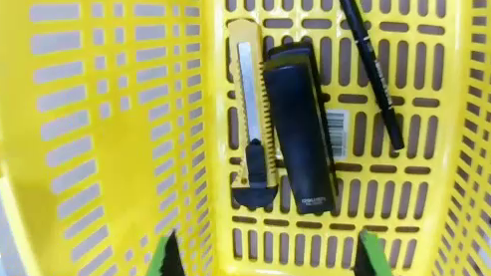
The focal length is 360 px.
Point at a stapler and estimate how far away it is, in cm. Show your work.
Pixel: (298, 131)
Edge pixels: (285, 49), (317, 213)
Size in the image = √((317 - 285)² + (213 - 49)²) = 167 px
Physical size ≈ 12.2 cm
Depth = focal length · physical size / size in the image = 360 · 12.2 / 167 = 26.3 cm
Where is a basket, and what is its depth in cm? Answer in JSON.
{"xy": [96, 96], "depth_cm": 17.4}
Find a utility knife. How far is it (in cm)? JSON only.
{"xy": [249, 120], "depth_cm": 27.6}
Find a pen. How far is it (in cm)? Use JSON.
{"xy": [368, 66], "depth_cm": 24.1}
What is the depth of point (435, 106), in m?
0.246
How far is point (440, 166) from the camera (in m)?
0.257
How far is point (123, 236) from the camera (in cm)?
20.2
